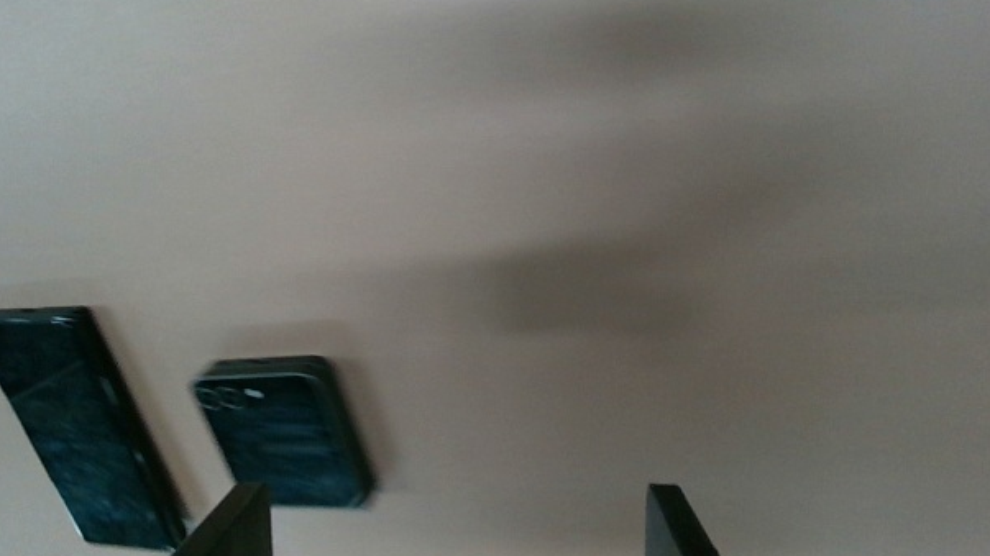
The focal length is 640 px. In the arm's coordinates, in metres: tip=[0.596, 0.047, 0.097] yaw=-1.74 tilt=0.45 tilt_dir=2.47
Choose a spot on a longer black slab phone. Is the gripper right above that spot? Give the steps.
Longer black slab phone: pixel (76, 422)
Spot straight below the gripper: (531, 293)
Gap right in the picture ≈ -0.248 m
Gap up in the picture ≈ -0.101 m
Picture right, in the arm's axes = (cos(yaw), sin(yaw)) = (cos(-1.74), sin(-1.74)) = (-0.168, -0.986)
Picture up, in the arm's axes = (-sin(yaw), cos(yaw)) = (0.986, -0.168)
Move = gap right * picture right + gap up * picture up = -0.248 * (-0.168, -0.986) + (-0.101) * (0.986, -0.168) = (-0.058, 0.261) m
Goal = tip + move = (0.596, 0.047) + (-0.058, 0.261) = (0.538, 0.308) m
Distance to move = sqrt((-0.058)^2 + 0.261^2) = 0.267 m
Lined up (within 0.02 m)? 0.267 >= 0.02, so no
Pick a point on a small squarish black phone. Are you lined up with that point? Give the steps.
Small squarish black phone: pixel (286, 432)
Spot straight below the gripper: (531, 293)
Gap right in the picture ≈ -0.117 m
Gap up in the picture ≈ -0.082 m
Picture right, in the arm's axes = (cos(yaw), sin(yaw)) = (cos(-1.74), sin(-1.74)) = (-0.168, -0.986)
Picture up, in the arm's axes = (-sin(yaw), cos(yaw)) = (0.986, -0.168)
Move = gap right * picture right + gap up * picture up = -0.117 * (-0.168, -0.986) + (-0.082) * (0.986, -0.168) = (-0.061, 0.129) m
Goal = tip + move = (0.596, 0.047) + (-0.061, 0.129) = (0.535, 0.176) m
Distance to move = sqrt((-0.061)^2 + 0.129^2) = 0.143 m
Lined up (within 0.02 m)? 0.143 >= 0.02, so no
